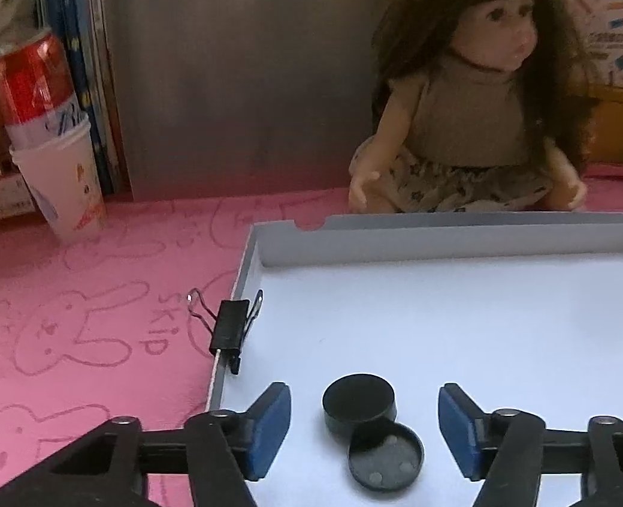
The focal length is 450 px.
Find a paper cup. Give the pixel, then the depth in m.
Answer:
[53,146], 0.309 m

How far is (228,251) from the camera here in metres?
0.326

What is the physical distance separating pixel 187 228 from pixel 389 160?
0.169 m

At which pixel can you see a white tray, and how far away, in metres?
(490, 248), 0.288 metres

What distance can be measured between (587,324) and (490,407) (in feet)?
0.307

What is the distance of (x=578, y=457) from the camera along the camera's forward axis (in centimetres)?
7.8

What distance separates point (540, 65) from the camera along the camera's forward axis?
0.285 meters

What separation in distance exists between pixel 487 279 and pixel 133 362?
228mm

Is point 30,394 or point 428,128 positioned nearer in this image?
point 30,394

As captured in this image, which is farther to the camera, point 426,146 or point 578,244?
point 426,146

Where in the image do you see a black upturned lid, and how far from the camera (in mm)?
(385, 456), 180 mm

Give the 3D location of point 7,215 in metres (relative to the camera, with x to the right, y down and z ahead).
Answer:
(-0.334, -0.047, 0.405)

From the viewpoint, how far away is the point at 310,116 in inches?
15.11

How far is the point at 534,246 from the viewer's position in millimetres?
285

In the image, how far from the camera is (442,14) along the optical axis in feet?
0.842

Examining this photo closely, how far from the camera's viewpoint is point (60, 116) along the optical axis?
306 mm

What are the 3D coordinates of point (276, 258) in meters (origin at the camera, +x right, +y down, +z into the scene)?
(-0.023, 0.003, 0.298)

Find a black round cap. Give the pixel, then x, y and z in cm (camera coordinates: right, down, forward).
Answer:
(359,402), at (2.1, 6.8, 19.5)

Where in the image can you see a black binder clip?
(232,327)

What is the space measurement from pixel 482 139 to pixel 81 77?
0.351 m

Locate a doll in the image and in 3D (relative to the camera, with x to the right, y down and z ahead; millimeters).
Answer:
(481,104), at (122, -112, 300)

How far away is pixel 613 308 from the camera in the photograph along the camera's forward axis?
0.241m

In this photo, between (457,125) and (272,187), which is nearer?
(457,125)
